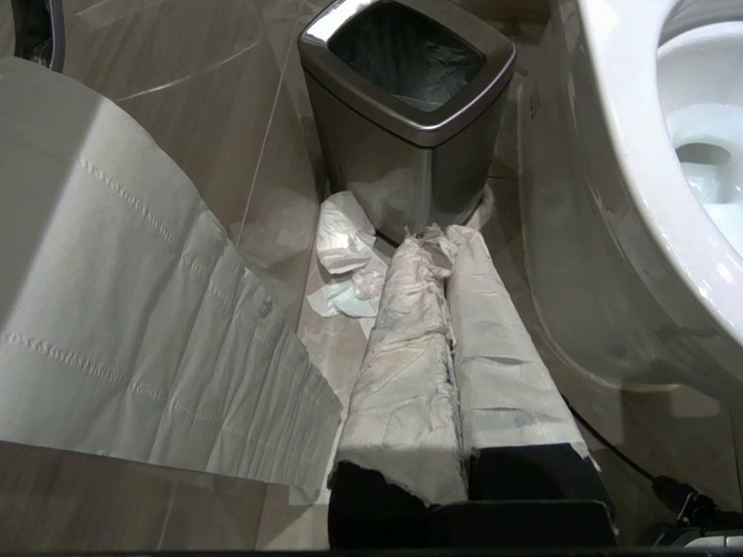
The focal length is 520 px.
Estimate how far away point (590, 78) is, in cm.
41.5
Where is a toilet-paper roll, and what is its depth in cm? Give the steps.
Position in the image: (83, 334)
Opposite edges: (84, 452), (135, 123)
Apparent span = √((135 - 84)² + (452 - 123)²) = 333 px
Physical span ≈ 10.3 cm
Depth = focal length · physical span / apparent span = 520 · 10.3 / 333 = 16.1 cm
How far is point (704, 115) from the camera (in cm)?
55.8
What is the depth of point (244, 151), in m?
0.504
